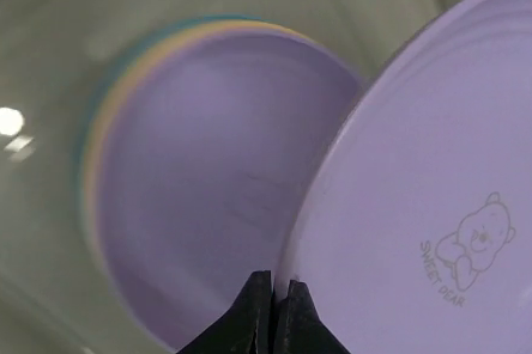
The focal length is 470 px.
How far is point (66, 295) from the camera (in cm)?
29.4
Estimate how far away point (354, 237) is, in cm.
15.4
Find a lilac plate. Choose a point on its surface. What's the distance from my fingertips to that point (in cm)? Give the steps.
Where the fingertips would meet: pixel (280, 286), depth ≈ 14.9 cm
Lilac plate: pixel (218, 140), depth ≈ 27.1 cm
Ahead = object depth − fingertip depth = 27.1 − 14.9 = 12.2 cm
Right of the fingertips ≈ -4.0 cm
Down from the fingertips ≈ -7.1 cm
Distance = √(ahead² + right² + down²) = √(12.2² + (-4.0)² + (-7.1)²) = 14.7 cm
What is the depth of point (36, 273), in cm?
28.3
